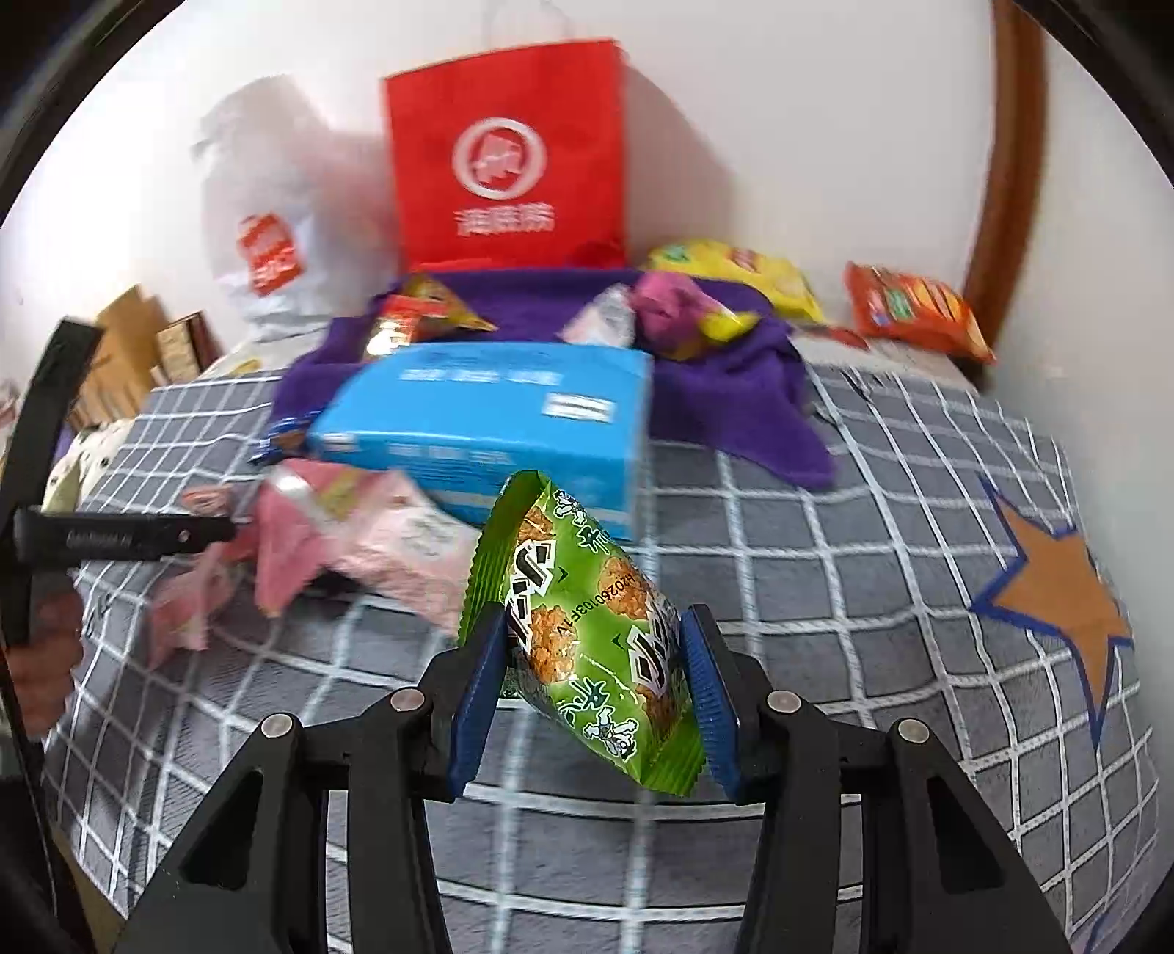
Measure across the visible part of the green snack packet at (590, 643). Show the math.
Physical size ≈ 4.1 cm
Endpoints: (529, 701), (652, 586)
Size in the image = √((652 − 529)² + (701 − 586)²) = 168 px
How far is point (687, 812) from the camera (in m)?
0.117
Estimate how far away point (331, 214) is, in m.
0.333
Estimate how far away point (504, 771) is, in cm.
12.6
